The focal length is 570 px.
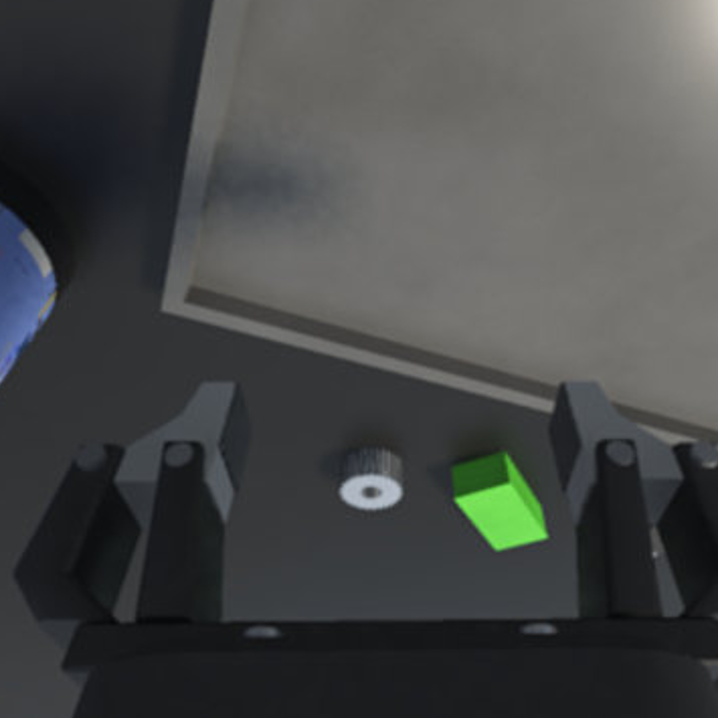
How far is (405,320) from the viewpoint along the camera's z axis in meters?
0.21

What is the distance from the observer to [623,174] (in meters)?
0.16

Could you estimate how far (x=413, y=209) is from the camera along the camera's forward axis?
0.572 feet

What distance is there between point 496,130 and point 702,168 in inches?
2.57

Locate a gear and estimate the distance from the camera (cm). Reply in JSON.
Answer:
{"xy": [371, 472], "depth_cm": 26.0}

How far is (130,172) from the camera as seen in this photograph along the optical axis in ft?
0.57

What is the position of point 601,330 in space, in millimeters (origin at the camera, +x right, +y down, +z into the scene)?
(92, -11, 207)

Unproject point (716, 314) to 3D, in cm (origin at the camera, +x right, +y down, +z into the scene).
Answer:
(13.2, -1.6, 19.8)

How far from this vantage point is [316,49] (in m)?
0.14

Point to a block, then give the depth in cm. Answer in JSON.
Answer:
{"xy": [498, 500], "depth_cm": 26.6}

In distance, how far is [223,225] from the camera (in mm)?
183

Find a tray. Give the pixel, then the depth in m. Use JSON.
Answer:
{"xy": [595, 61], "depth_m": 0.138}

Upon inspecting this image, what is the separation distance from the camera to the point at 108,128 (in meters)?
0.17

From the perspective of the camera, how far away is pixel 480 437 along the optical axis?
0.26 m
